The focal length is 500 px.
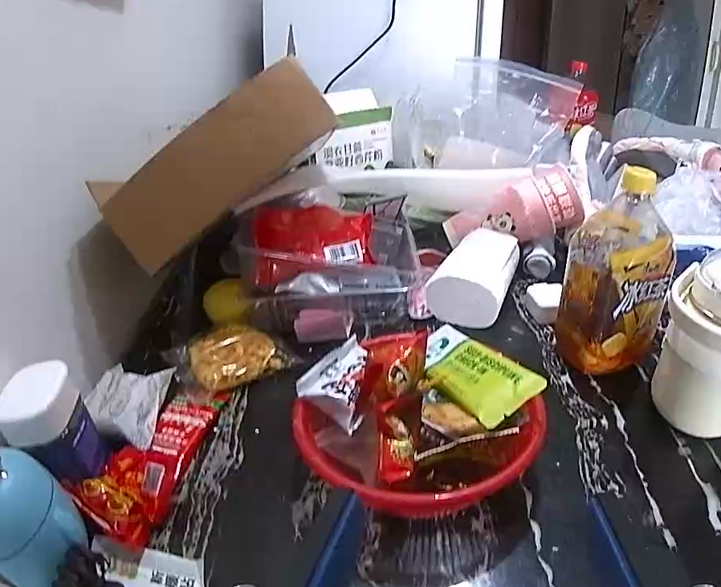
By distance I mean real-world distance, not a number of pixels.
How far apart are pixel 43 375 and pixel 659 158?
0.835 metres

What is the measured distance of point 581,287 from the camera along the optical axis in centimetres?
40.7

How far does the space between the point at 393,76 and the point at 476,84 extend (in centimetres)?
41.0

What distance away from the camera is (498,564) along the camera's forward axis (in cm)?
27.9

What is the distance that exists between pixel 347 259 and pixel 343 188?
0.171 meters

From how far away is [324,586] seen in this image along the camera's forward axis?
8.3 cm

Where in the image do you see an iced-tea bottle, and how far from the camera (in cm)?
[621, 278], 37.3 cm

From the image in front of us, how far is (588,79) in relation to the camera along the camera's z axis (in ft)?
9.640

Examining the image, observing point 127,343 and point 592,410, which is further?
point 127,343

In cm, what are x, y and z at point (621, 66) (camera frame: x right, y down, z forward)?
(152.2, -150.9, 256.8)

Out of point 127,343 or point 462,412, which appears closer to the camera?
point 462,412

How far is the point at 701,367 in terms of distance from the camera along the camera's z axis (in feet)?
1.025

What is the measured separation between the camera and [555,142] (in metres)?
0.659

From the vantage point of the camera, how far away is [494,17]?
0.929 meters

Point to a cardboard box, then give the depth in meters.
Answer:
(223, 167), 0.438 meters

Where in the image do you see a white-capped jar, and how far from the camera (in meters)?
(49, 411), 0.308 meters

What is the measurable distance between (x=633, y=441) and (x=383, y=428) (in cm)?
22.3

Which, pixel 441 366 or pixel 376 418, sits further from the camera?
pixel 441 366

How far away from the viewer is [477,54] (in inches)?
38.26

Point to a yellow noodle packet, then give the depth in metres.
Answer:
(230,356), 0.465 metres

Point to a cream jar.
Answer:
[716, 352]

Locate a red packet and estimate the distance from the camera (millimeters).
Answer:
(149, 472), 339 millimeters

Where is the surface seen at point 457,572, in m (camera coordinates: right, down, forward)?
(0.057, 0.179, 0.278)
